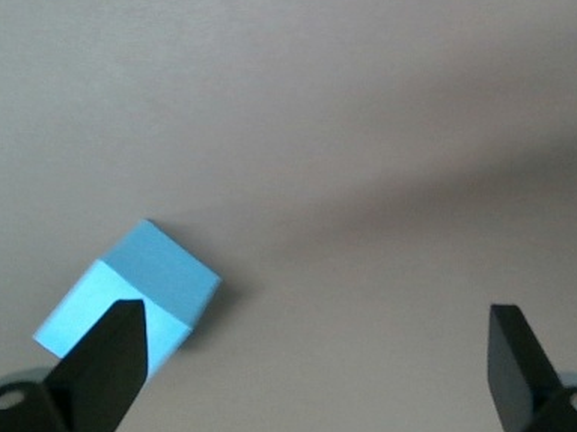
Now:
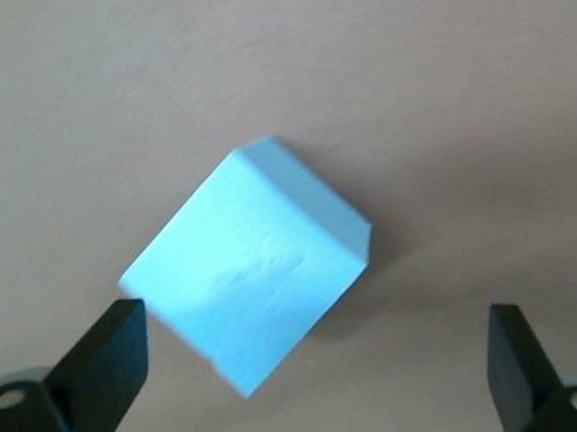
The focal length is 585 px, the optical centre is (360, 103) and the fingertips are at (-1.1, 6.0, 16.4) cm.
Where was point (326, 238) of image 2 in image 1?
[161, 310]
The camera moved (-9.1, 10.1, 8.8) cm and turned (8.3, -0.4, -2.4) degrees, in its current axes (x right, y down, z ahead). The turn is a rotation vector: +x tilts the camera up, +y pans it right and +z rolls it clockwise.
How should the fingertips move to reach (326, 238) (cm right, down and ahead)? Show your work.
In image 1: (161, 310)
Lens distortion: small
Without the rotation = (161, 310) rotated by (-8.3, 0.4, 2.4) degrees = (142, 401)
Disparity in x = 142 − 326 = -184 px
Pixels from centre = 142 − 360 = -218 px
Depth = (focal length × move right − pixels from centre × move ahead) / disparity = (585 × (-9.1) − (-218) × 8.8) / (-184) = (-5323.5 − (-1918.4)) / (-184) = -3405.1 / (-184) = 18.5 cm
Right of the camera = (x − centre x) × depth / focal length = (326 − 360) × 18.5 / 585 = -1.1 cm
Down from the camera = (y − centre y) × depth / focal length = (238 − 103) × 18.5 / 585 = 4.3 cm
From the fingertips = (right, down, depth) − fingertips = (-1.1, 4.3, 18.5) − (-1.1, 6.0, 16.4) = (0.0, -1.7, 2.1) cm
Between the fingers? no
